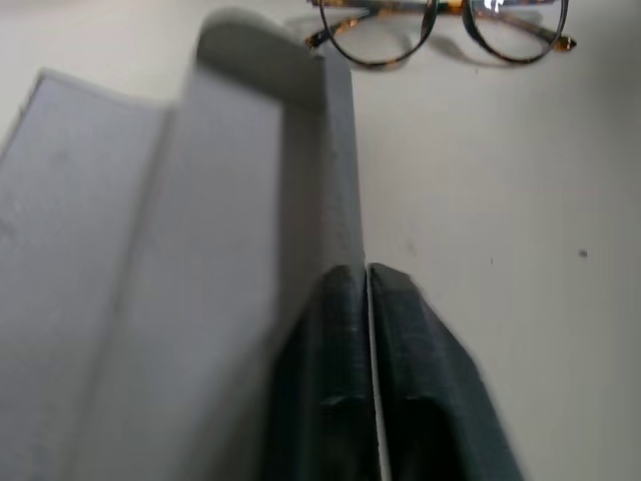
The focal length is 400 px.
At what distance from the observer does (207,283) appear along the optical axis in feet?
0.36

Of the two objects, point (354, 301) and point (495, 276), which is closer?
point (354, 301)

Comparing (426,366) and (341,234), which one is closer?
(426,366)

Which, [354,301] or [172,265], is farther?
[172,265]

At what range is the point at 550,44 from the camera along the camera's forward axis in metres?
0.19

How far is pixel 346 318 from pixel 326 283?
1.3cm

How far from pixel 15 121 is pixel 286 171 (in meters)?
0.12

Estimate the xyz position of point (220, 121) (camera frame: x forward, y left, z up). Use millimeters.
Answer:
(145, 37, 44)

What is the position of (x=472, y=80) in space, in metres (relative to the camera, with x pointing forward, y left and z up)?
(0.182, -0.070, 0.075)

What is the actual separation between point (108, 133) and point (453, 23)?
0.561ft

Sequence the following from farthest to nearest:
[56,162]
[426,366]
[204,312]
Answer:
[56,162]
[204,312]
[426,366]

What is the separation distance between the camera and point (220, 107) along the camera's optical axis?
5.88 inches

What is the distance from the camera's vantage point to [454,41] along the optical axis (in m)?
0.19

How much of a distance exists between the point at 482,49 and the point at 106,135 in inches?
6.87

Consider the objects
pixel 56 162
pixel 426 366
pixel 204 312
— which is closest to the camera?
pixel 426 366

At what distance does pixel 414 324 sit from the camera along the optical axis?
68 millimetres

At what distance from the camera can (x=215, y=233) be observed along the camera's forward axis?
118 millimetres

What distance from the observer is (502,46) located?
0.19 meters

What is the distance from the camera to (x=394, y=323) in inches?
2.71

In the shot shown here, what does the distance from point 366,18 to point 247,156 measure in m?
0.12

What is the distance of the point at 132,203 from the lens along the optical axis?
12.8 cm

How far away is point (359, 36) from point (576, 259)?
13.9cm

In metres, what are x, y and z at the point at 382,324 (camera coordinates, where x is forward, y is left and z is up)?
(0.071, -0.011, -0.015)
